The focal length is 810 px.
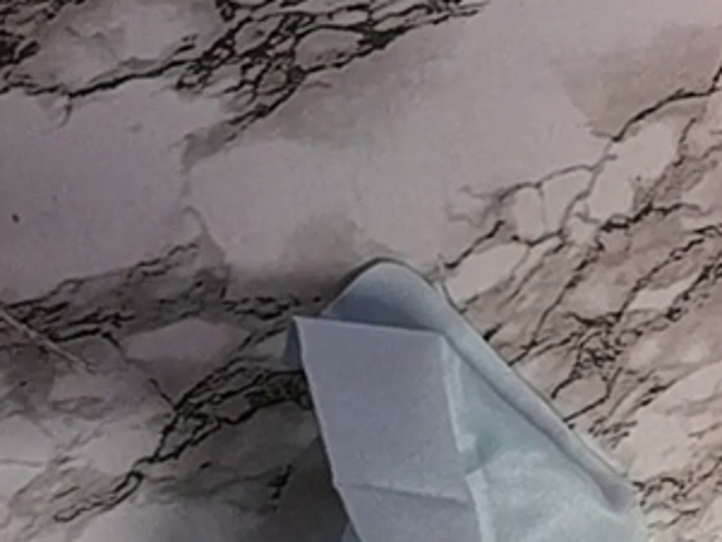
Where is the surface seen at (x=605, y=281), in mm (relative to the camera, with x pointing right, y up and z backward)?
(58, -3, -186)

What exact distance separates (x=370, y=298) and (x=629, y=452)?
2.99 inches

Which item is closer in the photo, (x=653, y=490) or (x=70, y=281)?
(x=70, y=281)

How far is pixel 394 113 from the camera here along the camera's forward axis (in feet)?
0.57

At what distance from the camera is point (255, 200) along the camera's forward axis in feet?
0.55

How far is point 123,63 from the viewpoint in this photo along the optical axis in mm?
160

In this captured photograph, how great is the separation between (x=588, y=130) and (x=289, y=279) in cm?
7.9

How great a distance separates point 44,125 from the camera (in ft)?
0.51

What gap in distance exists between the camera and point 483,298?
0.587ft

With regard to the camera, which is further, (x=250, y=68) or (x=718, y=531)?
(x=718, y=531)

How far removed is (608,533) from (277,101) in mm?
127

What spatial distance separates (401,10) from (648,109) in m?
0.07

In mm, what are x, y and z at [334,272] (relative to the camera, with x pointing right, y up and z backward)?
(-6, 0, -171)

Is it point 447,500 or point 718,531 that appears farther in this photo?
point 718,531

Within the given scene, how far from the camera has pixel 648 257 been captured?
0.622ft

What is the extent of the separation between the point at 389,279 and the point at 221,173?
0.04m

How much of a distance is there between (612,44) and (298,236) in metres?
0.09

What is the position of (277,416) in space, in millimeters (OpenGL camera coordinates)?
(-18, -30, -168)

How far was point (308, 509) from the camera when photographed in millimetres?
169

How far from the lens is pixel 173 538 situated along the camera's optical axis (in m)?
0.16

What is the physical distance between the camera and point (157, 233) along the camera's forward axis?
0.532 ft
